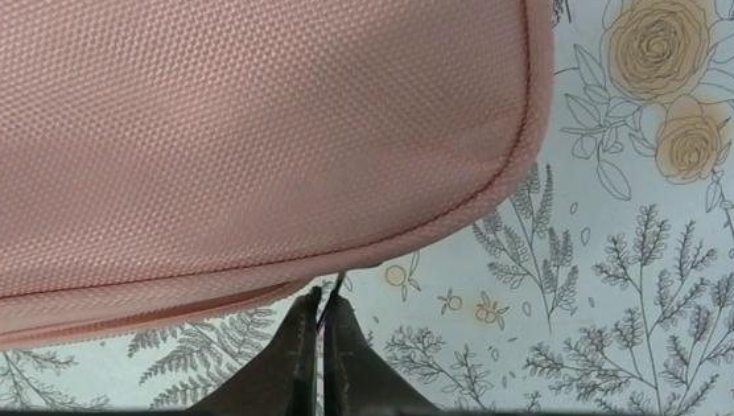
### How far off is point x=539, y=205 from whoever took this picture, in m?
0.228 metres

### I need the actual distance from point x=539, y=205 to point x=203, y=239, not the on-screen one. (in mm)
147 millimetres

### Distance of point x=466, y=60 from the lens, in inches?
4.7 inches

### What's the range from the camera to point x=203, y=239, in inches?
4.8 inches

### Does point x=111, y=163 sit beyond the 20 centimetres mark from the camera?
no

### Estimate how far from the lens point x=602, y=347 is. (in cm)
24.8 centimetres

